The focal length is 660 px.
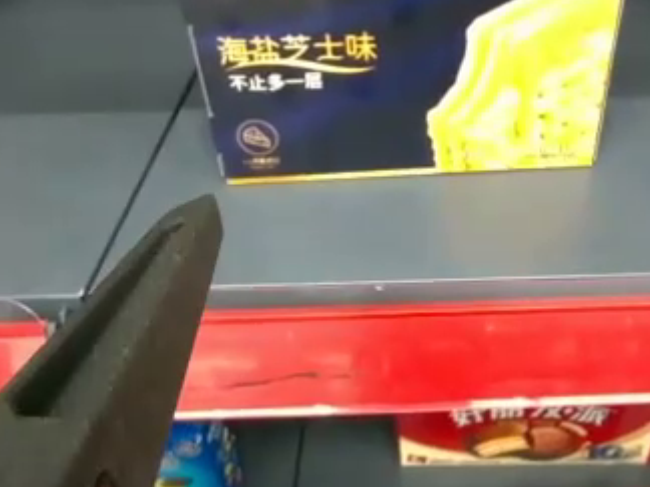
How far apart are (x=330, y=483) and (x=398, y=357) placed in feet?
1.380

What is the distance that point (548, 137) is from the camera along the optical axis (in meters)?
0.261

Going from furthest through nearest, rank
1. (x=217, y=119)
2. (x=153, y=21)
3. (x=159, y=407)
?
(x=153, y=21) > (x=217, y=119) > (x=159, y=407)

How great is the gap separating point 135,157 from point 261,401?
13.5 cm

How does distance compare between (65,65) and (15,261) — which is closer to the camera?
(15,261)

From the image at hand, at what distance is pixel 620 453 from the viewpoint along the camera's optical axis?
1.879 ft

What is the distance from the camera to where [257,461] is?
0.638 metres

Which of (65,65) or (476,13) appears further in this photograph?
(65,65)

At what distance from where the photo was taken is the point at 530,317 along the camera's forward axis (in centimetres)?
21.9

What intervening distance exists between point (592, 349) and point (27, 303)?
0.201 metres

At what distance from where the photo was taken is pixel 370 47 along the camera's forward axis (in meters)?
0.242

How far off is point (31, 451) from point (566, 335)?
0.185 m

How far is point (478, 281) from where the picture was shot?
0.225 meters

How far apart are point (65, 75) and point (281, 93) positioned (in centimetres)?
18.0

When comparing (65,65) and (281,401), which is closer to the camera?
(281,401)

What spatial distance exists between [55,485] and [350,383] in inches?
6.76

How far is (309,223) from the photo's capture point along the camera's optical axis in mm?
261

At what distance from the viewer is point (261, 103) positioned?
26.1 cm

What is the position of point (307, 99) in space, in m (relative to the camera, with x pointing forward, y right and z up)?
(0.258, -0.006, 0.056)

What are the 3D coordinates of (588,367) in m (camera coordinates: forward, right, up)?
(0.223, 0.094, -0.045)

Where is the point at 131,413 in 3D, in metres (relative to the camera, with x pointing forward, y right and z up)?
(0.090, -0.025, -0.022)

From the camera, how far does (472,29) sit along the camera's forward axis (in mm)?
234

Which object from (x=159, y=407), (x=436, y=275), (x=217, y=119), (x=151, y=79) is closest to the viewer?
(x=159, y=407)
